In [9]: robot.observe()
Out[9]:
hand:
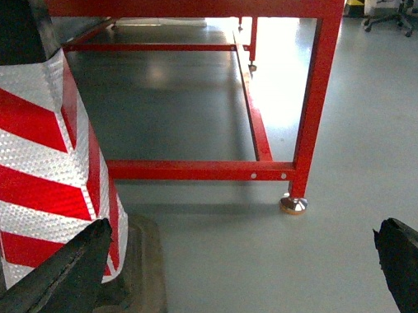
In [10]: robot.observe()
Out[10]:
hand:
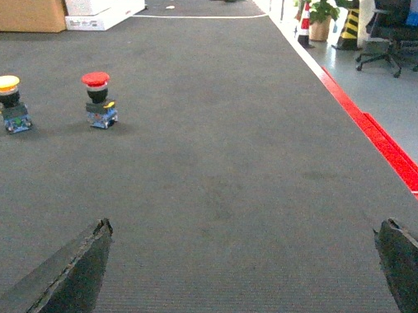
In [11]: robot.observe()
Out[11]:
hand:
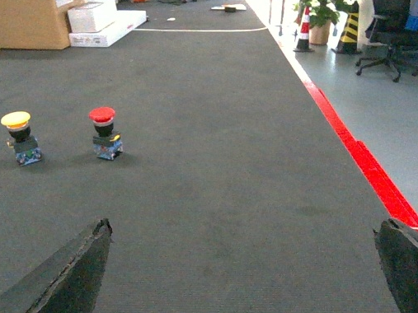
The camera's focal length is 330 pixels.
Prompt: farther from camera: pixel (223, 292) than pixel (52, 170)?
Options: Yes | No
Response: No

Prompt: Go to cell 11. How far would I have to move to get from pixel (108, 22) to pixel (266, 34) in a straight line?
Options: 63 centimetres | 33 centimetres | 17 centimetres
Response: 63 centimetres

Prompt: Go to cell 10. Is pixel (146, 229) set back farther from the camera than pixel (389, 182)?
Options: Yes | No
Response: No

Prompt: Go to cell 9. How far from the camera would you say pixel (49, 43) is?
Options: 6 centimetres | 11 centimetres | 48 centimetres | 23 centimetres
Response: 48 centimetres

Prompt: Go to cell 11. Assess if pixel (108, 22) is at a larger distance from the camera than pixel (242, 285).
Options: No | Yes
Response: Yes

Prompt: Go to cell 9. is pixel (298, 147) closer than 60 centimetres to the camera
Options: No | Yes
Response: No

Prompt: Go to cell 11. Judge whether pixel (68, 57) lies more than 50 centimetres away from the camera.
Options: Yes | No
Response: Yes

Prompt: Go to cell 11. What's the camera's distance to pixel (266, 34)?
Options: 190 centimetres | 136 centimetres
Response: 136 centimetres

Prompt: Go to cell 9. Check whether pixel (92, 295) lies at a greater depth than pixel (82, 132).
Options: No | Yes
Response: No

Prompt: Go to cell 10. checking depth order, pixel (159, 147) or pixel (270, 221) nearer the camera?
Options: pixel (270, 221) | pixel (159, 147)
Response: pixel (270, 221)

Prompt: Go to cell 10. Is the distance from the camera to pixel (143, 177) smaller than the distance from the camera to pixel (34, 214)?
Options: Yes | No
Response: No

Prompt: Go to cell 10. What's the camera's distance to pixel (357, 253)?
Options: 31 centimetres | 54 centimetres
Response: 31 centimetres

